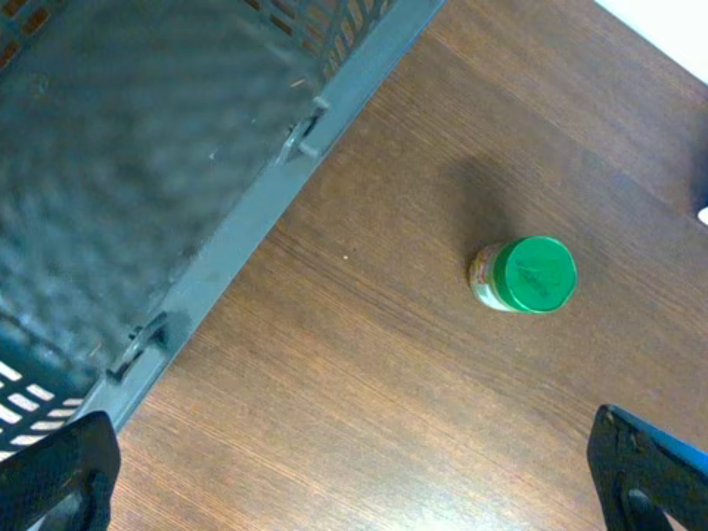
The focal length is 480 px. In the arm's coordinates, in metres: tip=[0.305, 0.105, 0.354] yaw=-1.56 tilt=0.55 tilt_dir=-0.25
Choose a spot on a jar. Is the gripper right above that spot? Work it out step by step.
Jar: pixel (524, 273)
Where the gripper would land: (294, 328)
Gap right in the image ~ 0.189 m
Gap up in the image ~ 0.051 m
Image right, in the arm's axes = (cos(yaw), sin(yaw)) = (cos(-1.56), sin(-1.56)) = (0.011, -1.000)
Image up, in the arm's axes = (-sin(yaw), cos(yaw)) = (1.000, 0.011)
Move = gap right * image right + gap up * image up = 0.189 * (0.011, -1.000) + 0.051 * (1.000, 0.011) = (0.053, -0.188) m
New position = tip + move = (0.305, 0.105) + (0.053, -0.188) = (0.358, -0.083) m
Distance to move = sqrt(0.053**2 + (-0.188)**2) = 0.195 m
Lined up (within 0.02 m)? 0.195 >= 0.02, so no
